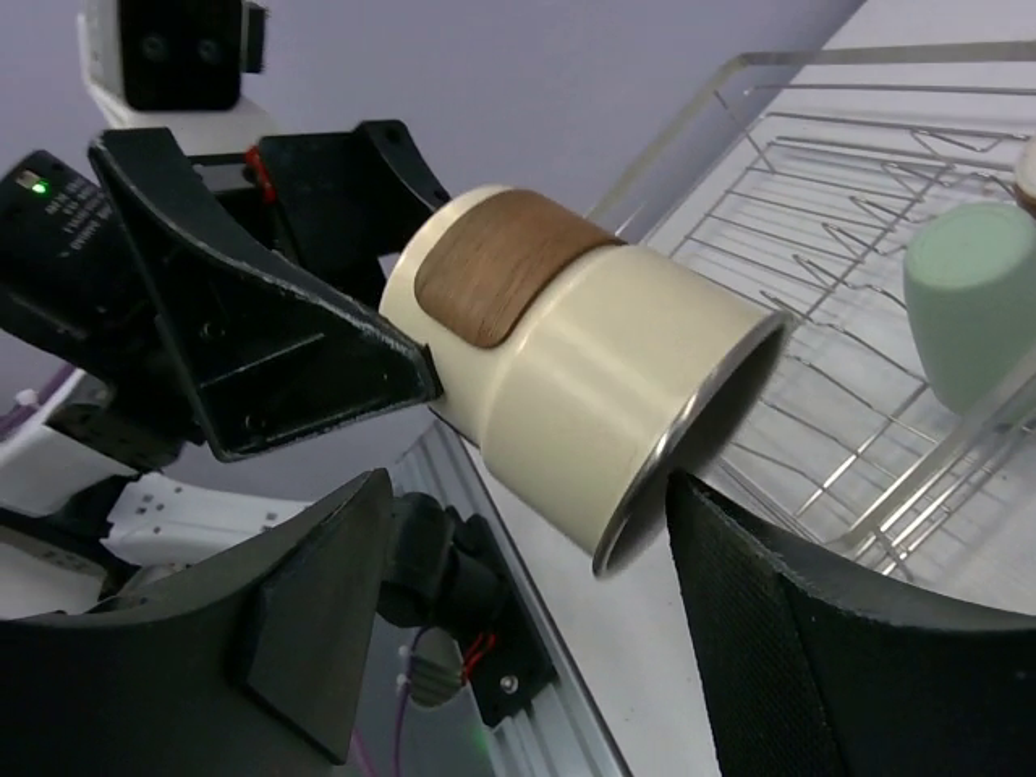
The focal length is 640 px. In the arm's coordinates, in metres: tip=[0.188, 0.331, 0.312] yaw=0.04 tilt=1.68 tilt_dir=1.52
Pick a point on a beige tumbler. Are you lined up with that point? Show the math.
Beige tumbler: at (602, 368)
Where the gripper would land if lowered vertically: (524, 474)
Offset right in the picture ≈ 0.032 m
Offset up in the picture ≈ 0.003 m
Picture right, in the arm's axes = (cos(yaw), sin(yaw)) = (cos(0.04), sin(0.04)) = (0.999, 0.040)
Picture up, in the arm's axes = (-sin(yaw), cos(yaw)) = (-0.040, 0.999)
Move = offset right * picture right + offset up * picture up = 0.032 * (0.999, 0.040) + 0.003 * (-0.040, 0.999) = (0.032, 0.004) m
Goal = tip + move = (0.188, 0.331) + (0.032, 0.004) = (0.220, 0.335) m
Length of the move = sqrt(0.032^2 + 0.004^2) = 0.032 m
Lined up (within 0.02 m)? 0.032 >= 0.02, so no
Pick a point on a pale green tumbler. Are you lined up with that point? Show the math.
Pale green tumbler: at (968, 274)
Where the gripper would land if lowered vertically: (524, 474)
Offset right in the picture ≈ 0.129 m
Offset up in the picture ≈ 0.149 m
Picture right, in the arm's axes = (cos(yaw), sin(yaw)) = (cos(0.04), sin(0.04)) = (0.999, 0.040)
Picture up, in the arm's axes = (-sin(yaw), cos(yaw)) = (-0.040, 0.999)
Move = offset right * picture right + offset up * picture up = 0.129 * (0.999, 0.040) + 0.149 * (-0.040, 0.999) = (0.123, 0.154) m
Goal = tip + move = (0.188, 0.331) + (0.123, 0.154) = (0.311, 0.485) m
Length of the move = sqrt(0.123^2 + 0.154^2) = 0.197 m
Lined up (within 0.02 m)? 0.197 >= 0.02, so no
